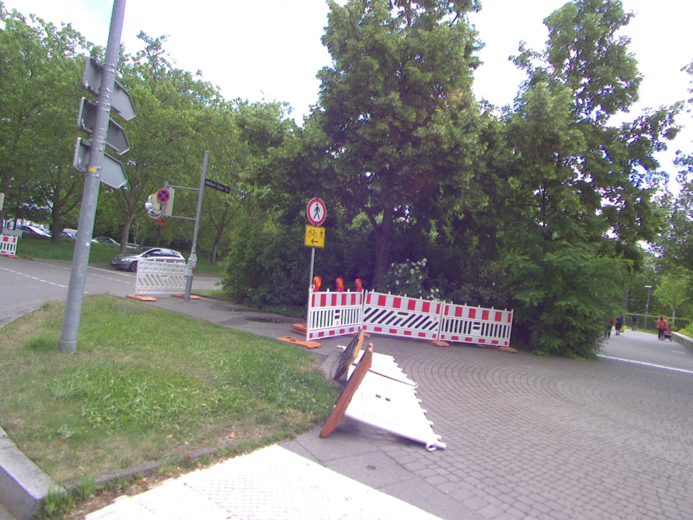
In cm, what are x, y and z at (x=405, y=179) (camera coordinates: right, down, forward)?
(152, -197, 1096)

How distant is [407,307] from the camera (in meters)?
10.5

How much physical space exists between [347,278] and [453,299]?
359 centimetres

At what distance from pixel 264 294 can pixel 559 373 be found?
8.49m

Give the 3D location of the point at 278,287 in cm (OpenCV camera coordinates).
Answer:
(-210, 83, 1346)

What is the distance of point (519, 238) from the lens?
12545mm

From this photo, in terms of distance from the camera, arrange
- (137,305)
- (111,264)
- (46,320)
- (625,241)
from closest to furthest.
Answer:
(46,320) → (137,305) → (625,241) → (111,264)

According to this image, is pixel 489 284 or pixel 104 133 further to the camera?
pixel 489 284

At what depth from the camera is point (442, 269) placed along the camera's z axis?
14431 millimetres

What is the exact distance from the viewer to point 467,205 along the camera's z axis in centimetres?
1036

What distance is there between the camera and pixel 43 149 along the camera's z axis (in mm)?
25074

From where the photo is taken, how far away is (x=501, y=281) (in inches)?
469

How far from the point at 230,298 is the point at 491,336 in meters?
8.57

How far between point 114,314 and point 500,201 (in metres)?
10.1

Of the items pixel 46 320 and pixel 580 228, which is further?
pixel 580 228

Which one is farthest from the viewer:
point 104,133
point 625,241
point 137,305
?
point 625,241

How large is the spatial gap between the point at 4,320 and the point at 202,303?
5.85 meters

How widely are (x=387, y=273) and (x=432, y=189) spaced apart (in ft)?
9.68

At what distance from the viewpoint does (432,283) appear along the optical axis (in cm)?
1377

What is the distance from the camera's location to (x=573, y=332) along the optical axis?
11.4m

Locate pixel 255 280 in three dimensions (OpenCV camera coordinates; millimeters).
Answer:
(-3069, 656, 14589)

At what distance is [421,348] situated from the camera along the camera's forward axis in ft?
32.1
